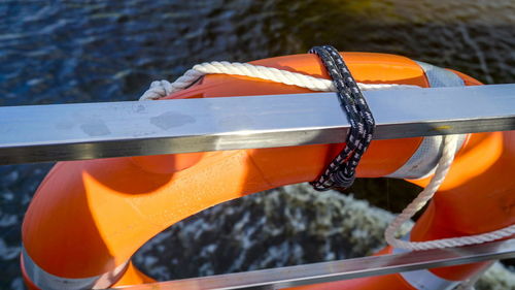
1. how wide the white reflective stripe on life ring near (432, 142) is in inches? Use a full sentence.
The white reflective stripe on life ring near (432, 142) is roughly 2.2 inches across.
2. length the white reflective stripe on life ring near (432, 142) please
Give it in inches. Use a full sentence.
Tip to tip, the white reflective stripe on life ring near (432, 142) measures about 6.1 inches.
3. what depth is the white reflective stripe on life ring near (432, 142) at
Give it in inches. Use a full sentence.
In camera coordinates, the white reflective stripe on life ring near (432, 142) has a depth of 37.2 inches.
